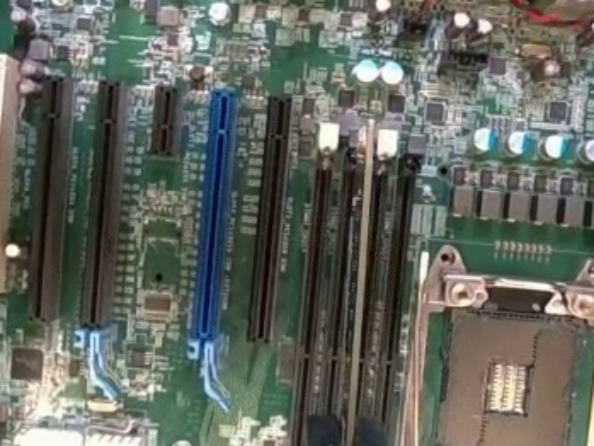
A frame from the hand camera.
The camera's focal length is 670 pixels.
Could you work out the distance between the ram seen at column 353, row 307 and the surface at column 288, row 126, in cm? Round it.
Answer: Approx. 7 centimetres.
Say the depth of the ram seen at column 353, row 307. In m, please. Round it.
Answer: Approx. 0.25 metres.
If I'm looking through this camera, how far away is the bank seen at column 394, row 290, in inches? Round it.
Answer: Approx. 10 inches.
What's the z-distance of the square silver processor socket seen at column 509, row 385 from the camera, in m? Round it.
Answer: Approx. 0.25 metres.
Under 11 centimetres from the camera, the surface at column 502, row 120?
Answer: Nope.
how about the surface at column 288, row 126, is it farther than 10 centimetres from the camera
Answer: Yep.
